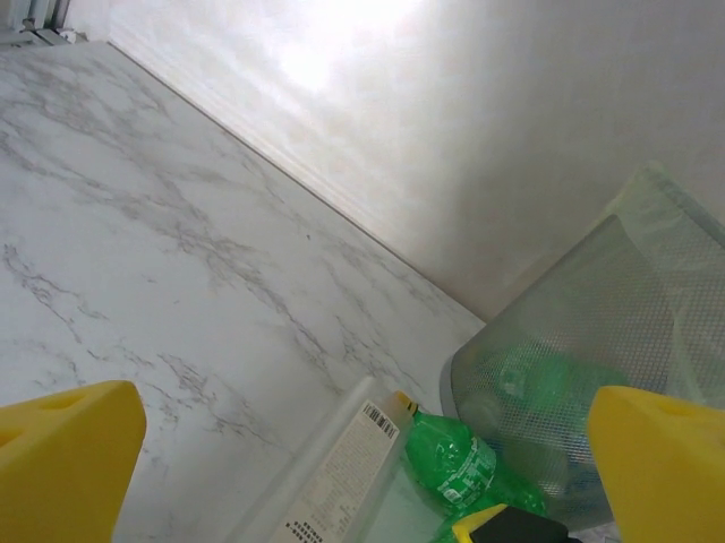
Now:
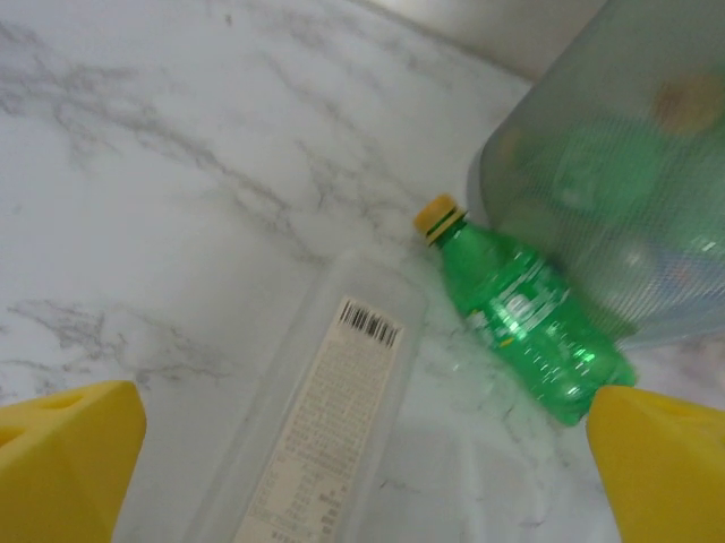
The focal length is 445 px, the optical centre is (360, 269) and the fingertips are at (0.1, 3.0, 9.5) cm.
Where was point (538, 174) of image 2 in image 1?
[489, 372]
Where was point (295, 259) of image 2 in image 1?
[323, 385]
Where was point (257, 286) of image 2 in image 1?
[299, 393]
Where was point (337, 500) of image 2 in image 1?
[349, 513]
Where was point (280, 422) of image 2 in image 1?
[322, 454]
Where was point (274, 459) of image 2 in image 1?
[317, 473]
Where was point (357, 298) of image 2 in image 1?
[374, 403]
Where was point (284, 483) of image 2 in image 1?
[322, 489]
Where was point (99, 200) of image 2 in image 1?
[219, 312]
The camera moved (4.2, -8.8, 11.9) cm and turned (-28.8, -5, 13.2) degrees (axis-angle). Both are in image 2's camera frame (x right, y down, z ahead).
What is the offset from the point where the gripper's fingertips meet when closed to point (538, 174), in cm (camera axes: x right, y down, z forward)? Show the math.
In image 1: (489, 372)
Lens distortion: small
With the camera's turn undone = (489, 372) rotated by (28.8, 5, -13.2) degrees = (532, 105)
Disparity in y = 105 − 174 = -69 px
Pixels from centre = 105 − 269 = -164 px
Depth = (focal length × move down − pixels from centre × move ahead) / disparity = (445 × (-8.8) − (-164) × 11.9) / (-69) = (-3916 − (-1951.6)) / (-69) = -1964.4 / (-69) = 28.5 cm
Right of the camera = (x − centre x) × depth / focal length = (538 − 360) × 28.5 / 445 = 11.4 cm
Down from the camera = (y − centre y) × depth / focal length = (174 − 269) × 28.5 / 445 = -6.1 cm
From the fingertips = (right, down, depth) − fingertips = (11.4, -6.1, 28.5) − (0.1, 3.0, 9.5) = (11.3, -9.1, 19.0) cm
Is that point where the fingertips would close? no
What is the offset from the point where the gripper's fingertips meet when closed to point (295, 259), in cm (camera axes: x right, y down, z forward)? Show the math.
In image 1: (323, 385)
Lens distortion: small
With the camera's turn undone = (323, 385) rotated by (28.8, 5, -13.2) degrees = (364, 159)
Disparity in y = 159 − 259 = -100 px
Pixels from centre = 159 − 269 = -110 px
Depth = (focal length × move down − pixels from centre × move ahead) / disparity = (445 × (-8.8) − (-110) × 11.9) / (-100) = (-3916 − (-1309)) / (-100) = -2607 / (-100) = 26.1 cm
Right of the camera = (x − centre x) × depth / focal length = (295 − 360) × 26.1 / 445 = -3.8 cm
Down from the camera = (y − centre y) × depth / focal length = (259 − 269) × 26.1 / 445 = -0.6 cm
From the fingertips = (right, down, depth) − fingertips = (-3.8, -0.6, 26.1) − (0.1, 3.0, 9.5) = (-3.9, -3.6, 16.6) cm
Is that point where the fingertips would close? no
